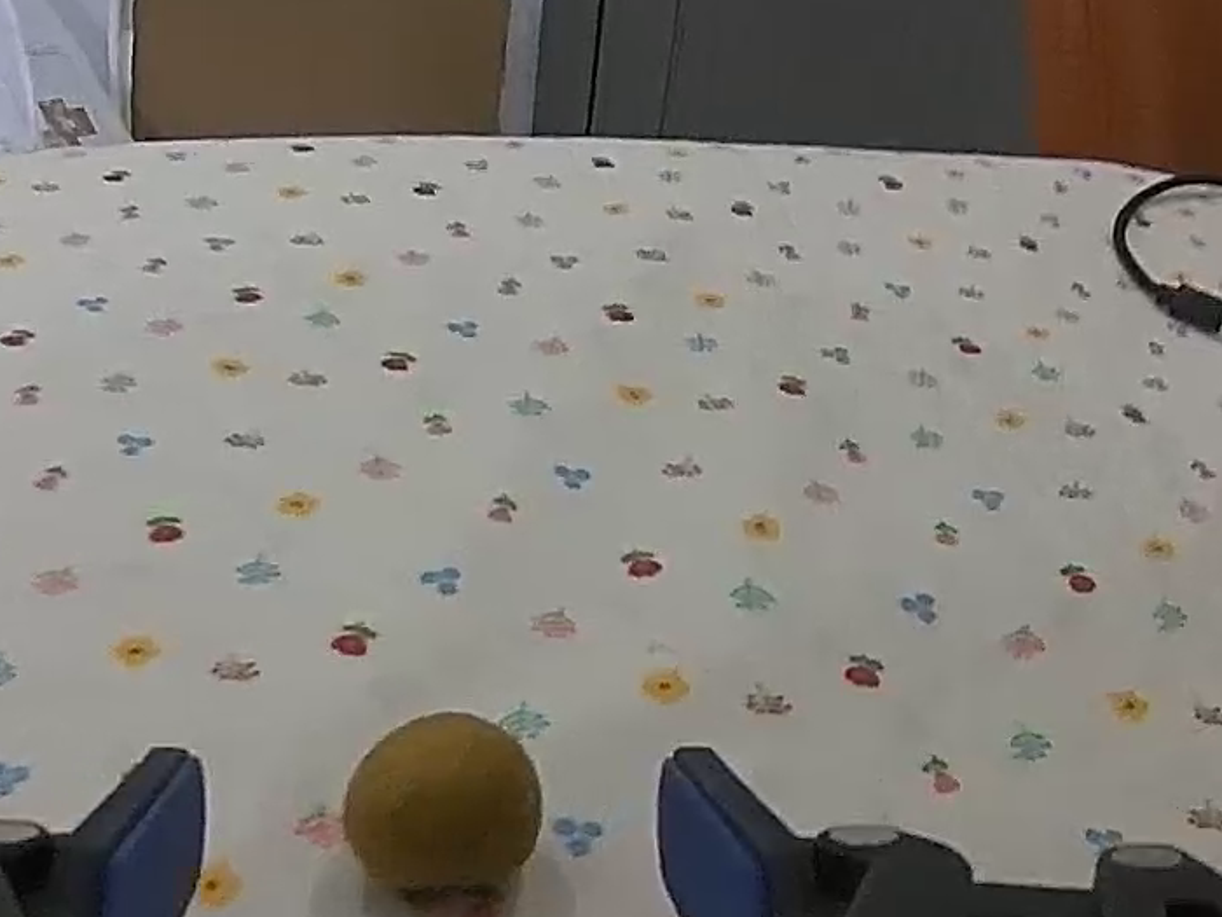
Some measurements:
Q: width of the yellow-green fruit? I need it in inches. Use a full sentence.
A: To fit around the yellow-green fruit, the fingers should spread 1 inch.
